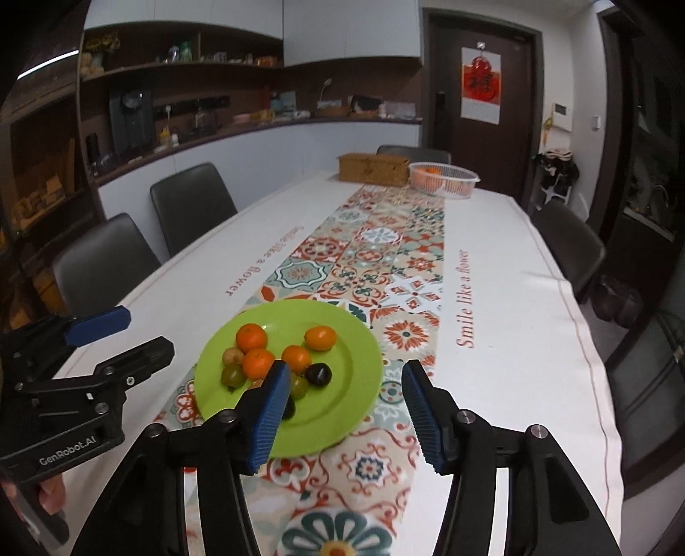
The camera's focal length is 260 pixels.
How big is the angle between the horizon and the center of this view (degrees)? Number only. 35
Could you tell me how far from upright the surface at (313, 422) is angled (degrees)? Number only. 67
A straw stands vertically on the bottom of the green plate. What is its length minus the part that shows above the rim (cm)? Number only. 1.5
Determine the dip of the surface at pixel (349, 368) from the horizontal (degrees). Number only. 26
